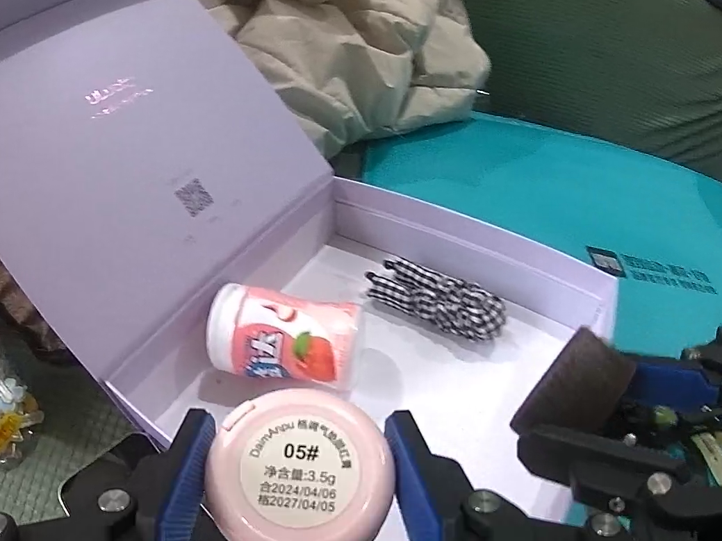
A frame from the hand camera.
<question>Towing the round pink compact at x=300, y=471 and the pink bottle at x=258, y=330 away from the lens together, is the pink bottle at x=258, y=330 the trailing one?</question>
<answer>no</answer>
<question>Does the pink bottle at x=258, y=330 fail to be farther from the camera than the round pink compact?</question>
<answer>no</answer>
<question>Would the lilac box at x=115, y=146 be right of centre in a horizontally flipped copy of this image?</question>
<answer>yes</answer>
